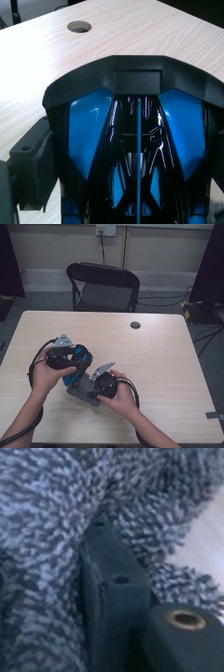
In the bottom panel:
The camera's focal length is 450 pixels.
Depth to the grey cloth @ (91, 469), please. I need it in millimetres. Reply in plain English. The grey cloth @ (91, 469) appears at a camera distance of 95mm.
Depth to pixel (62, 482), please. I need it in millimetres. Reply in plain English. Pixel (62, 482) appears at a camera distance of 90mm.
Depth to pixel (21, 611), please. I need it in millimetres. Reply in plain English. Pixel (21, 611) appears at a camera distance of 81mm.
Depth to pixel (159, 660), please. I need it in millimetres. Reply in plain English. Pixel (159, 660) appears at a camera distance of 68mm.
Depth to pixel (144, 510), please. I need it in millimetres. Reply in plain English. Pixel (144, 510) appears at a camera distance of 114mm.
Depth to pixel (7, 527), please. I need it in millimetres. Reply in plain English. Pixel (7, 527) appears at a camera distance of 87mm.
